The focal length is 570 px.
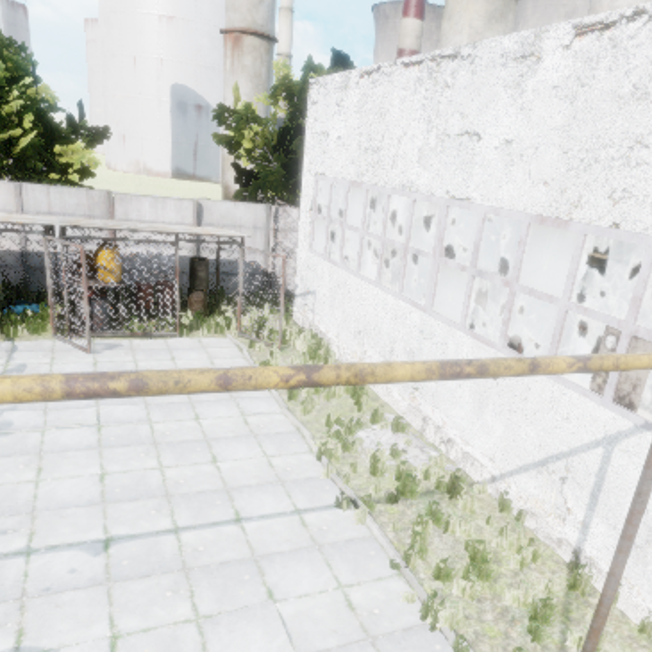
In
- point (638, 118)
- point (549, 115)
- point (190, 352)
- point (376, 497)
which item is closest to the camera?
point (638, 118)

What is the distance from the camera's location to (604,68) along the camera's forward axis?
27.6 ft

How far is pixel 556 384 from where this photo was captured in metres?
9.07

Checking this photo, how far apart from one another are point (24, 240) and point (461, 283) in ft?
50.5

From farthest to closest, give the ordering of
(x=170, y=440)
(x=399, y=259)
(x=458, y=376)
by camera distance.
1. (x=399, y=259)
2. (x=170, y=440)
3. (x=458, y=376)

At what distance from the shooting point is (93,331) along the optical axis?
17727 mm

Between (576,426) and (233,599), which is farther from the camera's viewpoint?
(576,426)

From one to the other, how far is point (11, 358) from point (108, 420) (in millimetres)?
4803

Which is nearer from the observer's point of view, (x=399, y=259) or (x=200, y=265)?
(x=200, y=265)

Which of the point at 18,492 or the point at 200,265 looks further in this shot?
the point at 200,265

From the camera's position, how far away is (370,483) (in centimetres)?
1068

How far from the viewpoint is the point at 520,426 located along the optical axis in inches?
387

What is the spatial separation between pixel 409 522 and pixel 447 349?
4.05 meters

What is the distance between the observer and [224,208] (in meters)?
23.5

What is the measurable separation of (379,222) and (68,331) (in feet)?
36.9

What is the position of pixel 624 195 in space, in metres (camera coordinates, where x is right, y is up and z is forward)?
(4.18, 1.79, 7.99)

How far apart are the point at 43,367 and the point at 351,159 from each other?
32.3ft

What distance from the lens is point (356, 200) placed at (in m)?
21.3

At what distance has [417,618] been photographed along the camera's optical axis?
23.9ft

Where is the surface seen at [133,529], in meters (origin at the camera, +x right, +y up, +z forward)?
(-2.98, -3.19, 8.78)

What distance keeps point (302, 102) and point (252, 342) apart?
13.0 meters

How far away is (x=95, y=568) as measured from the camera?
7.86 metres

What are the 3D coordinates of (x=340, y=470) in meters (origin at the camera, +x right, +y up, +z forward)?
(0.30, -2.89, 11.06)
